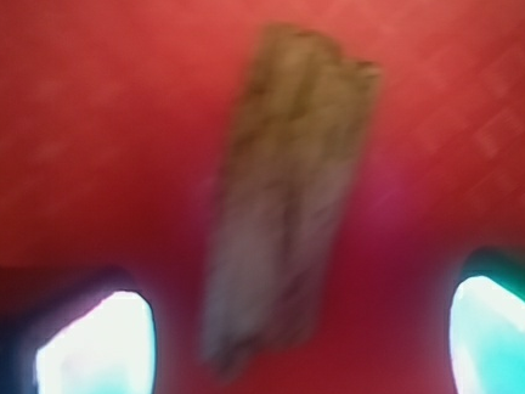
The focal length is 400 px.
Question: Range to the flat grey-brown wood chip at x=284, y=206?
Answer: 7.3 cm

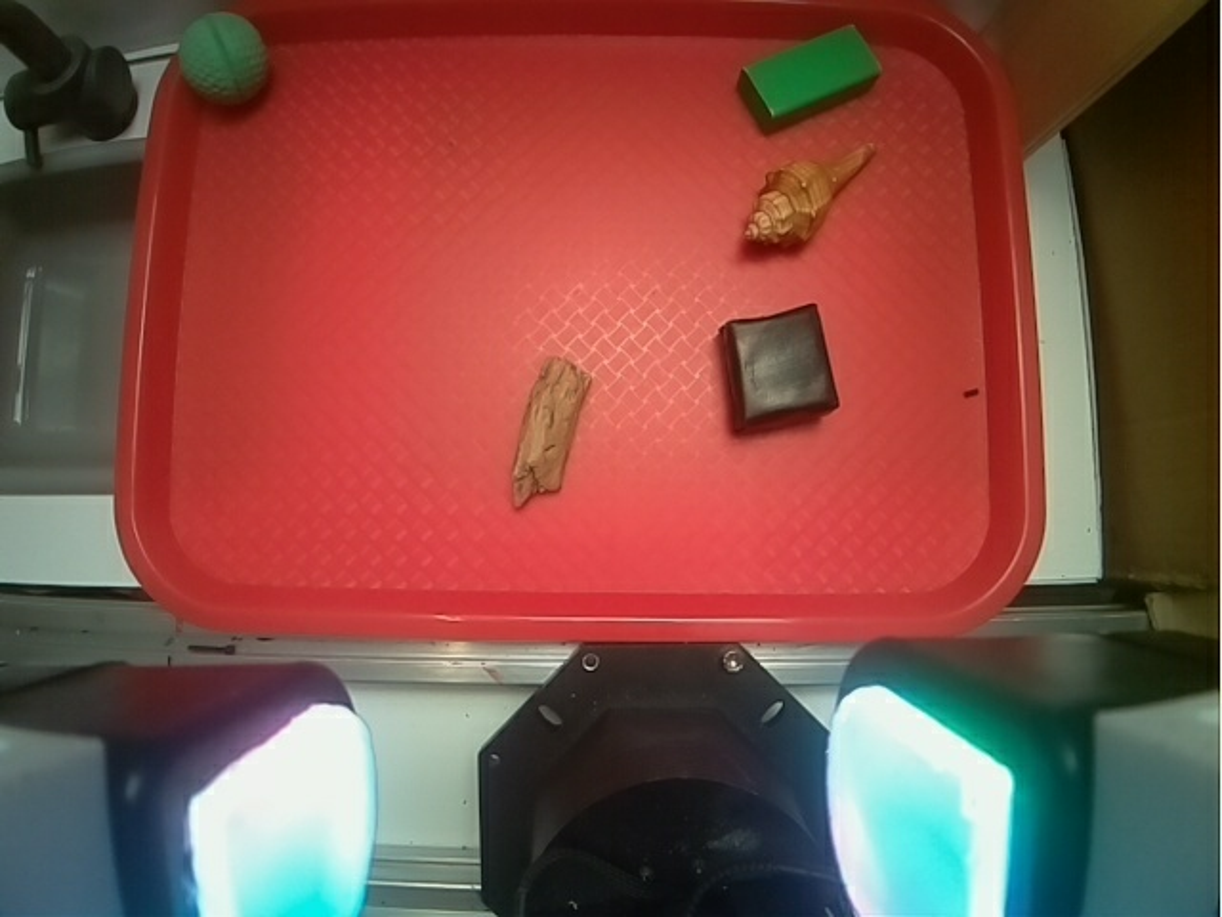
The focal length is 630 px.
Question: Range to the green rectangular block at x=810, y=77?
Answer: 26.6 cm

